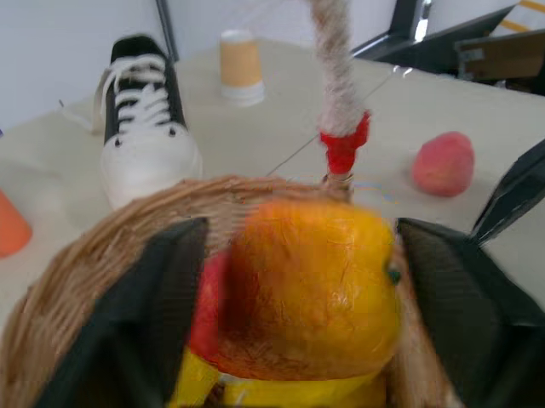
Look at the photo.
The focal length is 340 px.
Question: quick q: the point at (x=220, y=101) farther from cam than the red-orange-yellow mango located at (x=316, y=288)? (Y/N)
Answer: Y.

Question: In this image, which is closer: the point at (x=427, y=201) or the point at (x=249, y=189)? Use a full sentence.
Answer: In the depth comparison of the point at (x=427, y=201) and the point at (x=249, y=189), the closer one is the point at (x=249, y=189).

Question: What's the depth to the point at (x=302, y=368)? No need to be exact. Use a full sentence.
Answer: The point at (x=302, y=368) has a depth from the camera of 0.09 m.

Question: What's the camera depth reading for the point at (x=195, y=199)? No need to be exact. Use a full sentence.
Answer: The point at (x=195, y=199) lies at roughly 0.22 m from the camera.

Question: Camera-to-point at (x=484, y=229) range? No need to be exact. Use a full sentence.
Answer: Along the camera's viewing axis, the point at (x=484, y=229) is 0.12 m out.

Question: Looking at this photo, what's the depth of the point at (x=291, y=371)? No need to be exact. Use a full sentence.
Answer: Looking through the camera, the point at (x=291, y=371) is about 0.09 m away.

